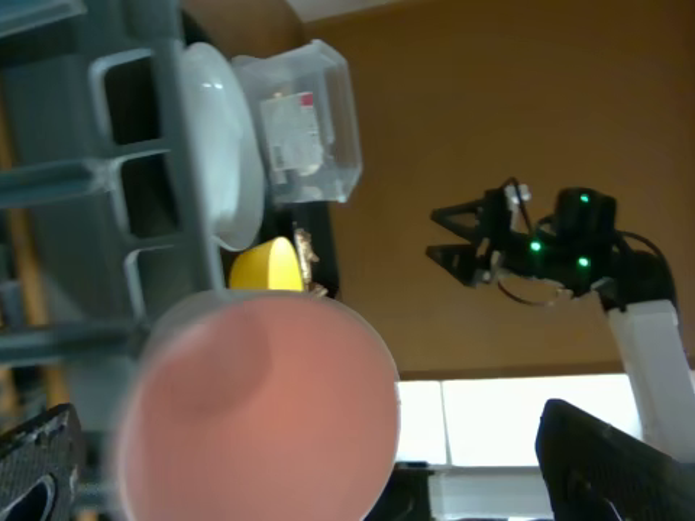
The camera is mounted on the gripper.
Q1. How far away does the point at (572, 375) sit from the point where this was shot? I need it in centimeters. Tell me briefly.
A1. Somewhere near 104.9cm.

Q2. Is the point at (335, 132) more distant from the camera than 30cm? (Y/N)
A2. Y

Q3. What is the depth separation between the point at (115, 230) and the point at (409, 463), the farther of the two? I need it in centimeters. Tell me briefly.
A3. Estimated 42.1cm.

Q4. Estimate the distance between the camera and the point at (660, 410). I need it in centimeters. Answer in a sentence.
A4. I'd say 56.2cm.

Q5. Which one is closer to the lens, the point at (390, 115) or the point at (325, 430), in this image? Answer in a sentence.
A5. The point at (325, 430) is closer.

Q6. Distance from the point at (325, 430) to the point at (335, 132)? I need it in centimeters. Tell me briefly.
A6. About 72.2cm.

